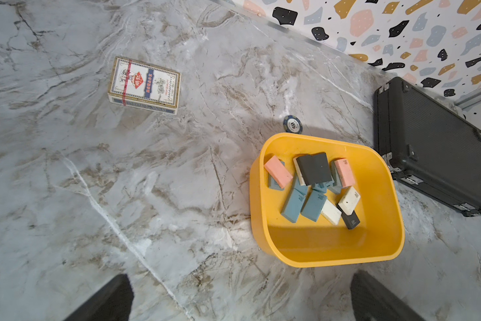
**Question:** A gripper sweeps horizontally across the image from the right edge to the left edge. Which does it pass first, the printed card pack or the small round chip located at 292,124?
**Answer:** the small round chip

**Question:** Which word wrongly describes where the small round chip located at 292,124 is relative to the printed card pack, right or left?
**Answer:** left

